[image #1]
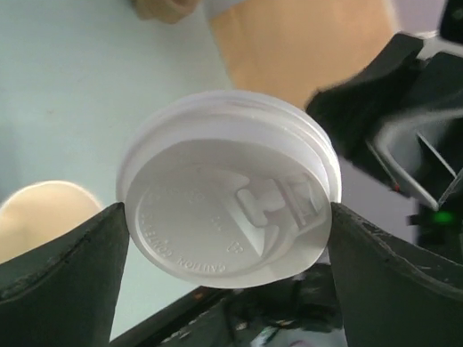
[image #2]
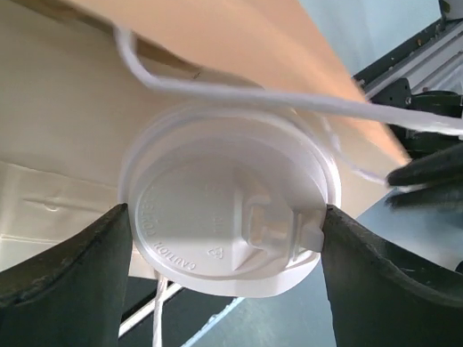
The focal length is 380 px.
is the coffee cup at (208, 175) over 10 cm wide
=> nope
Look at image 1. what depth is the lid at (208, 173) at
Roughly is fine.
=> Depth: 13 cm.
